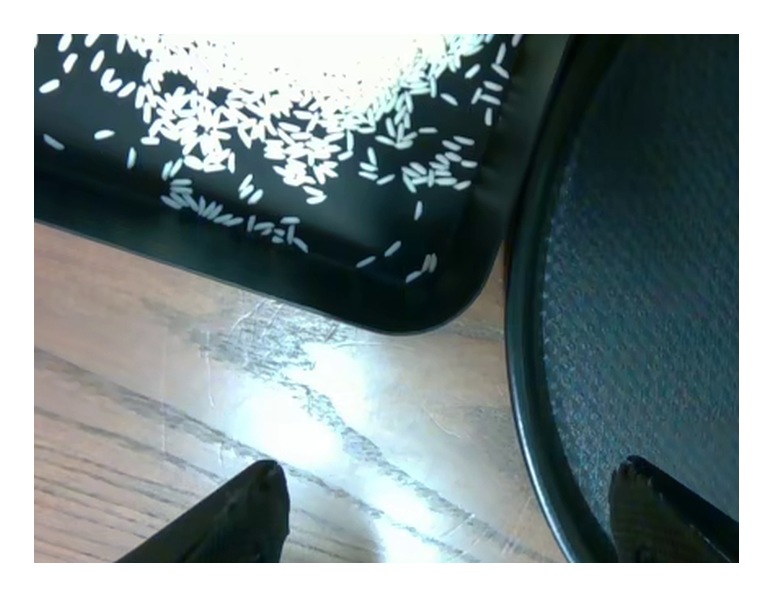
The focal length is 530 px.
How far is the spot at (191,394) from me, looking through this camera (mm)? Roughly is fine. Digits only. 203
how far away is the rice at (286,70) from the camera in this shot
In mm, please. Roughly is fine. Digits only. 166
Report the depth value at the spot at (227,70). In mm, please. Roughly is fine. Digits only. 168
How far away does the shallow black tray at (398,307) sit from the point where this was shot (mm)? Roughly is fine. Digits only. 175
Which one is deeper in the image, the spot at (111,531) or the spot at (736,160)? spot at (111,531)
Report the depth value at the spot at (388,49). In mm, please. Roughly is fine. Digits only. 164
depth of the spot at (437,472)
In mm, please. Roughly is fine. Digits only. 203
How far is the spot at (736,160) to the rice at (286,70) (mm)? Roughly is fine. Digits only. 156
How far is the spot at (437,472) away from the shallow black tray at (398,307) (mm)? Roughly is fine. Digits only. 71
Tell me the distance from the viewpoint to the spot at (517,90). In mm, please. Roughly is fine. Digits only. 163
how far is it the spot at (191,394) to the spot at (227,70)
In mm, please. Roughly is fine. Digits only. 112
